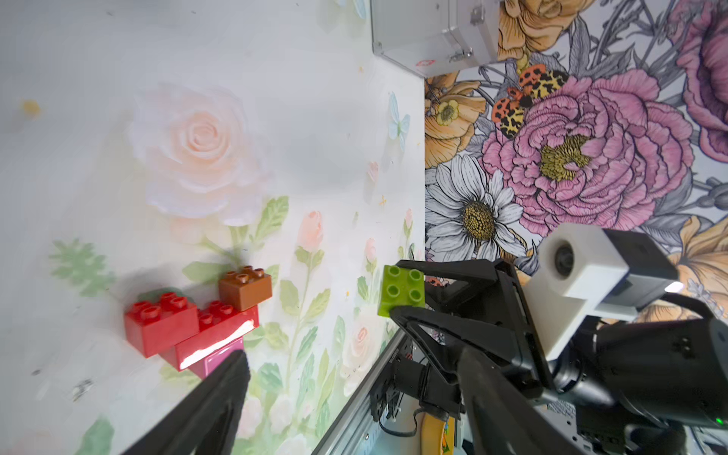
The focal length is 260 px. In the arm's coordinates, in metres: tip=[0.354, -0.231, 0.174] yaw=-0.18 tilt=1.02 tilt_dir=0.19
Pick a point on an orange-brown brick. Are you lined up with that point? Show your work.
Orange-brown brick: pixel (246, 286)
Going straight down, the gripper lands at: (162, 273)
Error right in the picture ≈ 0.046 m
Error up in the picture ≈ -0.018 m
Picture right, in the arm's axes = (cos(yaw), sin(yaw)) = (cos(-0.18), sin(-0.18)) = (0.984, -0.179)
Picture up, in the arm's axes = (-sin(yaw), cos(yaw)) = (0.179, 0.984)
Move = error right * picture right + error up * picture up = 0.046 * (0.984, -0.179) + (-0.018) * (0.179, 0.984) = (0.042, -0.026) m
New position = tip + move = (0.354, -0.231) + (0.042, -0.026) = (0.396, -0.257) m
Distance to move = sqrt(0.042^2 + (-0.026)^2) = 0.049 m
Lined up (within 0.02 m)? 0.049 >= 0.02, so no
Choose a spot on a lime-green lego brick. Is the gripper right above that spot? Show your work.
Lime-green lego brick: pixel (403, 281)
Going straight down, the gripper lands at: (162, 273)
Error right in the picture ≈ 0.106 m
Error up in the picture ≈ -0.010 m
Picture right, in the arm's axes = (cos(yaw), sin(yaw)) = (cos(-0.18), sin(-0.18)) = (0.984, -0.179)
Picture up, in the arm's axes = (-sin(yaw), cos(yaw)) = (0.179, 0.984)
Move = error right * picture right + error up * picture up = 0.106 * (0.984, -0.179) + (-0.010) * (0.179, 0.984) = (0.103, -0.029) m
New position = tip + move = (0.354, -0.231) + (0.103, -0.029) = (0.457, -0.260) m
Distance to move = sqrt(0.103^2 + (-0.029)^2) = 0.107 m
Lined up (within 0.02 m)? 0.107 >= 0.02, so no
